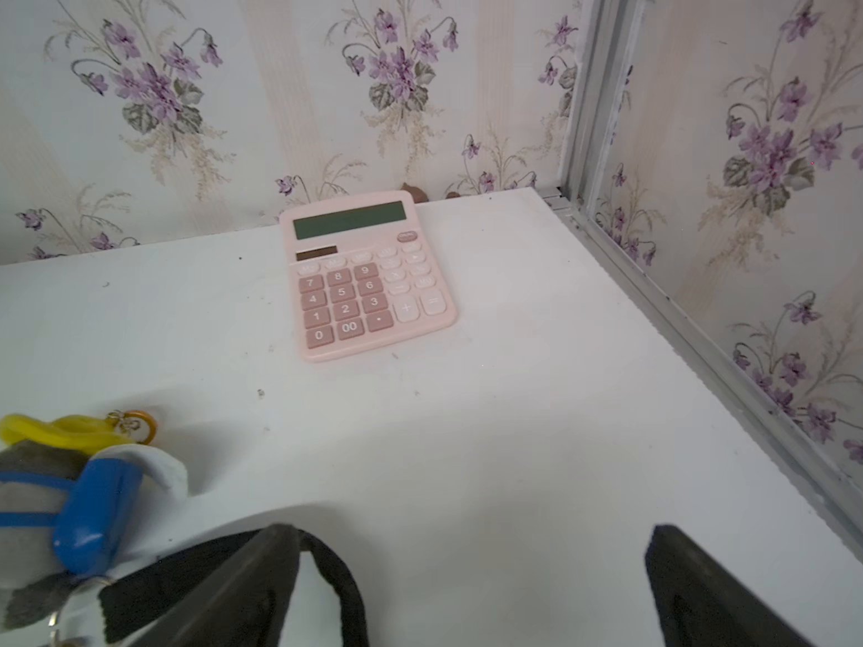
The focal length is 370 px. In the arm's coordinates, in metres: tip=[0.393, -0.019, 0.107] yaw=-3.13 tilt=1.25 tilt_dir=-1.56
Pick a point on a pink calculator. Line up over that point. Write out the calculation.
Pink calculator: pixel (370, 295)
Spot straight below the gripper: (464, 627)
Gap right in the picture ~ -0.077 m
Gap up in the picture ~ 0.195 m
Picture right, in the arm's axes = (cos(yaw), sin(yaw)) = (cos(-3.13), sin(-3.13)) = (-1.000, -0.012)
Picture up, in the arm's axes = (-sin(yaw), cos(yaw)) = (0.012, -1.000)
Move = gap right * picture right + gap up * picture up = -0.077 * (-1.000, -0.012) + 0.195 * (0.012, -1.000) = (0.079, -0.194) m
Target = tip + move = (0.393, -0.019) + (0.079, -0.194) = (0.472, -0.213) m
Distance to move = sqrt(0.079**2 + (-0.194)**2) = 0.209 m
Lined up already (within 0.02 m)? 0.209 >= 0.02, so no
